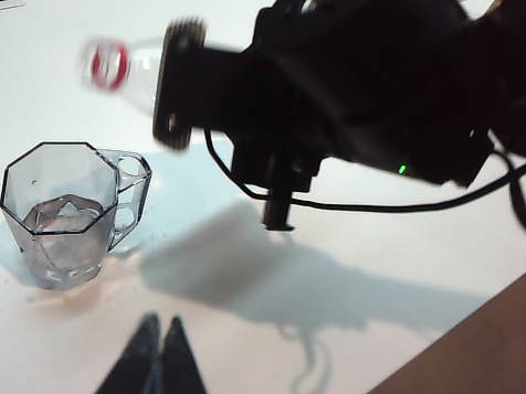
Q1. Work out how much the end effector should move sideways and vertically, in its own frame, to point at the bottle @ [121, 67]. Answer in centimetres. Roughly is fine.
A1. left: 5; down: 3

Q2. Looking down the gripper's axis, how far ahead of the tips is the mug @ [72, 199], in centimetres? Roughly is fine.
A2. 28

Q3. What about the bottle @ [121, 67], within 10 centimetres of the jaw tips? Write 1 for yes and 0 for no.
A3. 0

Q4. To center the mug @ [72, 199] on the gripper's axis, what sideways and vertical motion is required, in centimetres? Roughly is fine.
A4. left: 11; down: 18

